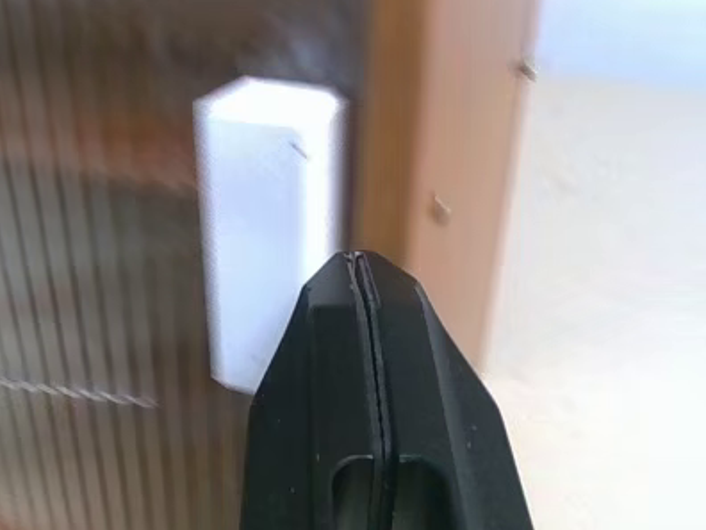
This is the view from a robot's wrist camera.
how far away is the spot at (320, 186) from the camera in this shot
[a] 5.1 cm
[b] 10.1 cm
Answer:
[b] 10.1 cm
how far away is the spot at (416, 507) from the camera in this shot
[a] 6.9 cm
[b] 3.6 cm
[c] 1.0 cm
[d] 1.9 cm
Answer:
[a] 6.9 cm
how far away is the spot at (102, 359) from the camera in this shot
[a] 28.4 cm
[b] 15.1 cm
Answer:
[b] 15.1 cm
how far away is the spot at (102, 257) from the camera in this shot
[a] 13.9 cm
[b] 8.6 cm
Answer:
[a] 13.9 cm
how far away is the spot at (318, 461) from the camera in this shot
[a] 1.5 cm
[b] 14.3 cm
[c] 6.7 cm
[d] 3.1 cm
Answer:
[c] 6.7 cm
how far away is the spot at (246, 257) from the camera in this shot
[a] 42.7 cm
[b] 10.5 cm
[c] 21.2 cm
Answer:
[b] 10.5 cm
